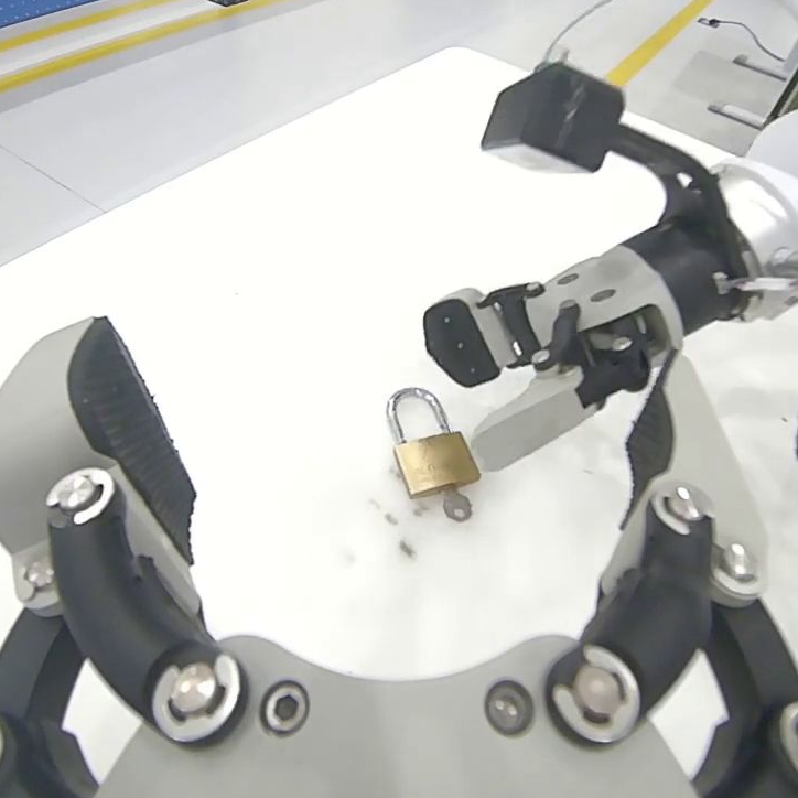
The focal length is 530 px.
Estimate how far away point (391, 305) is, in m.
0.420
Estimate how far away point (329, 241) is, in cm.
46.0
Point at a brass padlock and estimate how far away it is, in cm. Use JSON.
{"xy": [435, 463], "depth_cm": 31.9}
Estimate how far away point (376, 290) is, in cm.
42.8
